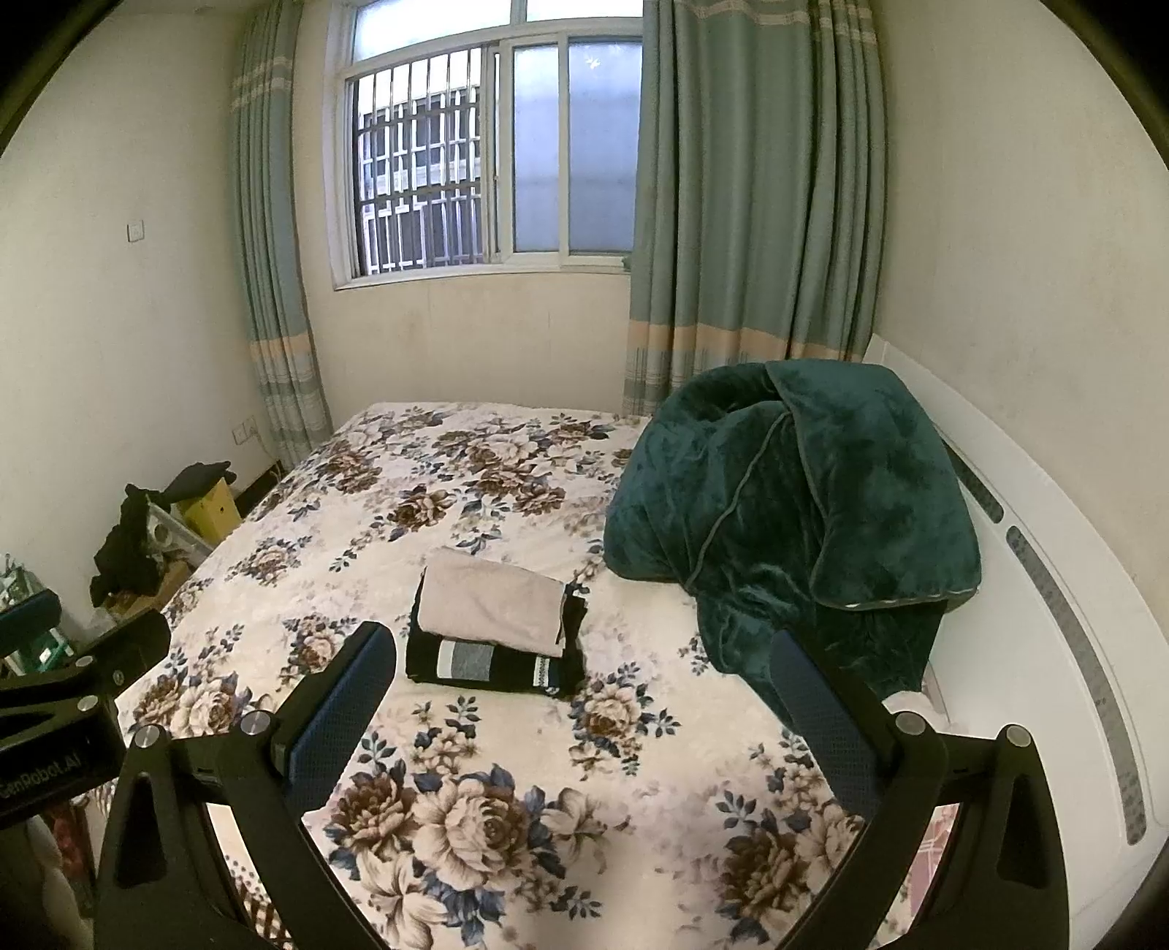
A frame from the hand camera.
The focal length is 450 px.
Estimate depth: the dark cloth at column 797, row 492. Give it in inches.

Depth: 32.6 in.

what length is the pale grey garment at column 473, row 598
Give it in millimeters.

244 mm end to end.

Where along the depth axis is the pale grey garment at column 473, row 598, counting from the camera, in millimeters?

Depth: 723 mm.

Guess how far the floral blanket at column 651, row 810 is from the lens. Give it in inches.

Roughly 21.8 in.

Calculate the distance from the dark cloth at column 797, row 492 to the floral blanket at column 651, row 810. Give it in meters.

Straight line: 0.644 m.

